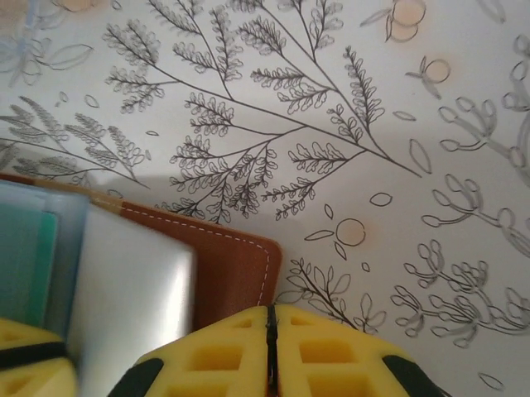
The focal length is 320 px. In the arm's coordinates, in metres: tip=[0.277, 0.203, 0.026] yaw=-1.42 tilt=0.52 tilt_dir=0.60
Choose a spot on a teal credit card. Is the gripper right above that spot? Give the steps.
Teal credit card: at (28, 231)
Spot straight below the gripper: (281, 306)
Gap right in the picture ≈ -0.085 m
Gap up in the picture ≈ 0.026 m
Picture right, in the arm's axes = (cos(yaw), sin(yaw)) = (cos(-1.42), sin(-1.42)) = (0.150, -0.989)
Picture up, in the arm's axes = (-sin(yaw), cos(yaw)) = (0.989, 0.150)
Move = gap right × picture right + gap up × picture up = -0.085 × (0.150, -0.989) + 0.026 × (0.989, 0.150) = (0.013, 0.088) m
Target = tip + move = (0.277, 0.203) + (0.013, 0.088) = (0.290, 0.291) m
Length of the move = √(0.013² + 0.088²) = 0.089 m
Lined up (within 0.02 m)? 0.089 ≥ 0.02, so no
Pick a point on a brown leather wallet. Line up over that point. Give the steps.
Brown leather wallet: at (238, 262)
Spot straight below the gripper: (281, 306)
Gap right in the picture ≈ -0.013 m
Gap up in the picture ≈ 0.015 m
Picture right, in the arm's axes = (cos(yaw), sin(yaw)) = (cos(-1.42), sin(-1.42)) = (0.150, -0.989)
Picture up, in the arm's axes = (-sin(yaw), cos(yaw)) = (0.989, 0.150)
Move = gap right × picture right + gap up × picture up = -0.013 × (0.150, -0.989) + 0.015 × (0.989, 0.150) = (0.013, 0.015) m
Target = tip + move = (0.277, 0.203) + (0.013, 0.015) = (0.290, 0.218) m
Length of the move = √(0.013² + 0.015²) = 0.01985 m
Lined up to begin with (within 0.02 m)? 0.01985 < 0.02, so yes
